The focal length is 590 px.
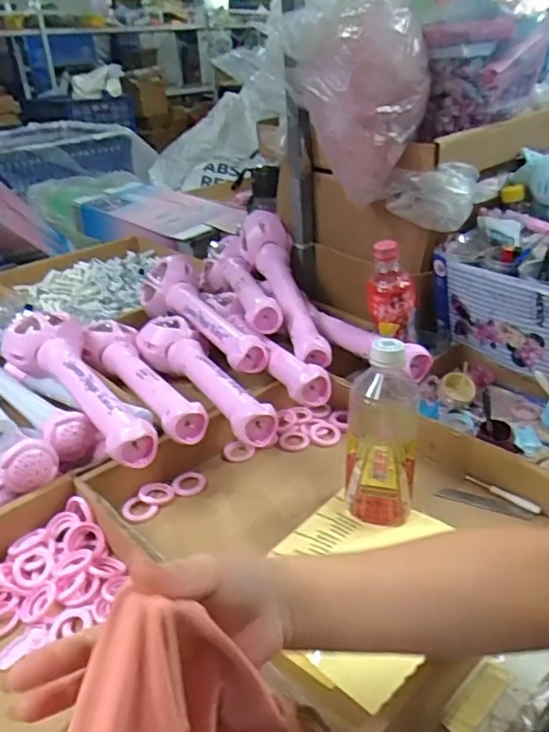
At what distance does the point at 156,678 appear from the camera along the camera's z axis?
0.268 metres

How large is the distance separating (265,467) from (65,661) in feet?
1.289

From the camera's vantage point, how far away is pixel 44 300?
1097 mm

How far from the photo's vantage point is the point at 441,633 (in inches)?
14.36

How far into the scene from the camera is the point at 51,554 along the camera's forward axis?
55.6cm

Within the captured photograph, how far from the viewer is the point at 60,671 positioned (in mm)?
288

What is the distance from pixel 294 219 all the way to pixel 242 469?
1.440 ft

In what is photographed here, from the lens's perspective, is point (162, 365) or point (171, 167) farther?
point (171, 167)

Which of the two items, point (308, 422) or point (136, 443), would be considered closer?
point (136, 443)

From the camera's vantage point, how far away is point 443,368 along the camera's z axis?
82.3cm

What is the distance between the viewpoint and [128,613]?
277mm

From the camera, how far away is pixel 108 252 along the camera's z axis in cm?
128.0

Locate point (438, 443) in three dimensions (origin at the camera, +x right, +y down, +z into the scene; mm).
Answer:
(182, 86, 655)

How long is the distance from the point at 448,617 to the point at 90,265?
3.429 ft

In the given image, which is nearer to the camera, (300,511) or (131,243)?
(300,511)

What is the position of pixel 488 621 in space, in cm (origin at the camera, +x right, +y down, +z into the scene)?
(13.3, 15.9, 36.9)

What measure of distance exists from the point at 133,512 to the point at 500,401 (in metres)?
0.489

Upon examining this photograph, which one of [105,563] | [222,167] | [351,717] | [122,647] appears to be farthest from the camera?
[222,167]

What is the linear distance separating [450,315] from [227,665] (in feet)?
2.050

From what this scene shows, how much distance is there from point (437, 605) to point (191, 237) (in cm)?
101.2

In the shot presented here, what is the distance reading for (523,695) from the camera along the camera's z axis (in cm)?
44.0

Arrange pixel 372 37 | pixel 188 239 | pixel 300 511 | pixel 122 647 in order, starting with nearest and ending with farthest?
pixel 122 647
pixel 300 511
pixel 372 37
pixel 188 239

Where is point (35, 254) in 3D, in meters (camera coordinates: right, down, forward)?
(-0.521, -0.244, 1.267)
